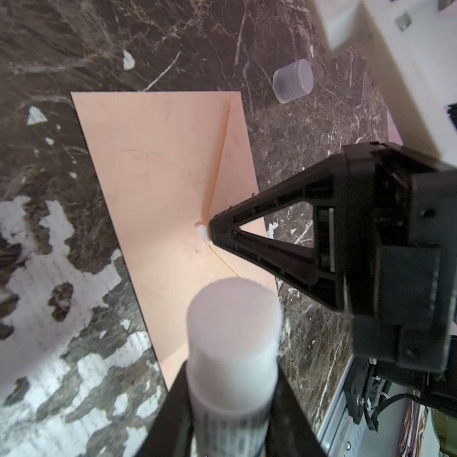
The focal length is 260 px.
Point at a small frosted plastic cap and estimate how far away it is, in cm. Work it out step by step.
Position in the image: (293, 80)
Opposite edges: (274, 89), (312, 73)
Size in pixels = sqrt((312 - 274)^2 + (89 - 73)^2) = 41 px
Physical size ≈ 3.2 cm
Distance from the camera = focal length * physical size / size in pixels = 260 * 3.2 / 41 = 20.3 cm
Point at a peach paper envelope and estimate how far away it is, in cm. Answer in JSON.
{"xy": [166, 141], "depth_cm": 14.2}
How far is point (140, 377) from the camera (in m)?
0.134
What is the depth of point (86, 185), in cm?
11.5
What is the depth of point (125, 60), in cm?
12.7
